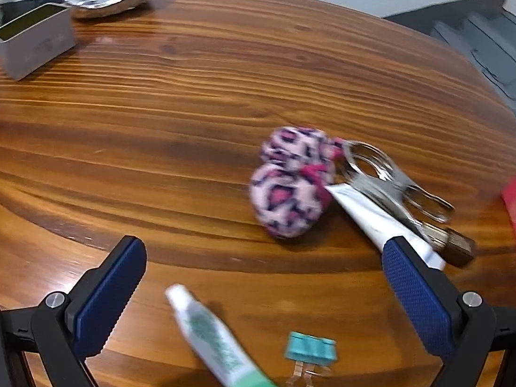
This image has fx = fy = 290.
Of the white tube @ (x=376, y=218) and the wooden table @ (x=166, y=115), the one in front from the camera's view is the white tube.
distance from the grey tin box @ (x=34, y=45) to the scissors @ (x=376, y=165) is roughly 40.5 centimeters
In camera coordinates, the teal binder clip @ (x=311, y=350) has a depth of 13.3 centimeters.
Side to side, the width of the pink leopard scrunchie @ (x=292, y=180) is about 5.1 centimeters.
